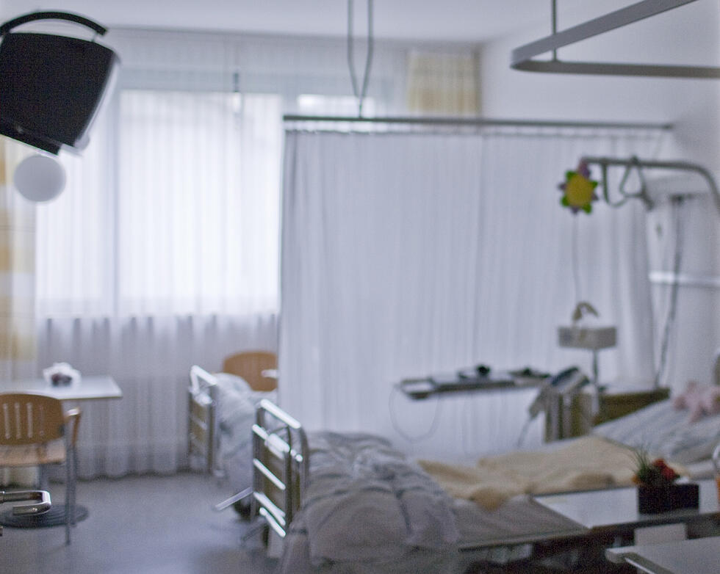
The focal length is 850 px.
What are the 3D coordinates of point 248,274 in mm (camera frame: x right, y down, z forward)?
(-713, -82, 5449)

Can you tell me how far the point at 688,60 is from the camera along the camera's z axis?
3957 millimetres

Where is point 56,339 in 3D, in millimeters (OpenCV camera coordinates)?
(-1859, 321, 5203)

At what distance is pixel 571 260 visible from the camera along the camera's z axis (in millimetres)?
4117

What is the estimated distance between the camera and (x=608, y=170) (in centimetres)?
425

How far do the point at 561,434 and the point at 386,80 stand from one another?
8.86ft

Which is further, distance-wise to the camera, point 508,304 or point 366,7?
point 366,7

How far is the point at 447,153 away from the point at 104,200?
7.90 feet

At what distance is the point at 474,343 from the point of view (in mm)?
3961

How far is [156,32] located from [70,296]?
67.9 inches

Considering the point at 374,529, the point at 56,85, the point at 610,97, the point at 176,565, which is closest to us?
the point at 56,85

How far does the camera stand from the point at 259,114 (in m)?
5.43

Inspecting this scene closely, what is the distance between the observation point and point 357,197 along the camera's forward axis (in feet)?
12.3

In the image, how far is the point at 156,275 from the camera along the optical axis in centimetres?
532

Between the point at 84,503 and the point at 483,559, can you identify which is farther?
the point at 84,503

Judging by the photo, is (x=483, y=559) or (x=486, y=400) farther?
(x=486, y=400)

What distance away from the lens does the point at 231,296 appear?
548cm

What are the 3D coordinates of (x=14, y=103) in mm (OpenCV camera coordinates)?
(-817, -433, 2010)

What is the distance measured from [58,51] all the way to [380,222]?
6.21 feet

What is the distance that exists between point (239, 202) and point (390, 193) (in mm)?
1872

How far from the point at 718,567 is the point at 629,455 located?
1700mm

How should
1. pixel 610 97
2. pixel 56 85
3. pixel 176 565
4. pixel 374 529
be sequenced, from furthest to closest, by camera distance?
pixel 610 97 > pixel 176 565 > pixel 374 529 > pixel 56 85

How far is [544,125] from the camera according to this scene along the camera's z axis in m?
3.95
